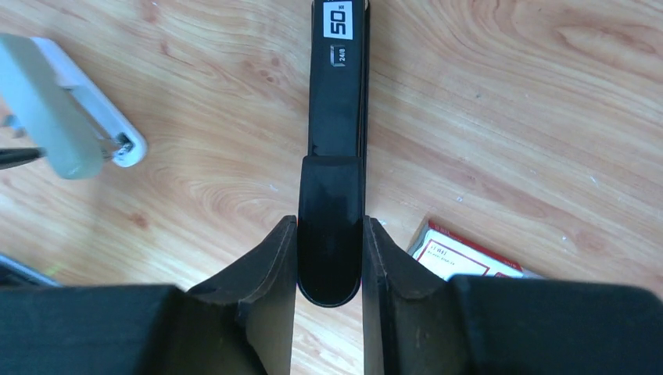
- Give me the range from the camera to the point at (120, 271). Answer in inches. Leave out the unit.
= 12
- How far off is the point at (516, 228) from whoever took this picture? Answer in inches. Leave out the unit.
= 8
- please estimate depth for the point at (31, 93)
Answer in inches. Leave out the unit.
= 8
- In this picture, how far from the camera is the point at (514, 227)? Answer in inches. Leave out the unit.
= 8
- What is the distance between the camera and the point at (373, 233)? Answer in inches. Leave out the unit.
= 5
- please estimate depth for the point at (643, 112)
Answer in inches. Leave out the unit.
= 7
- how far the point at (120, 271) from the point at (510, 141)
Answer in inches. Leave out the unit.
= 13
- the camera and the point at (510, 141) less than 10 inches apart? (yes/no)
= yes
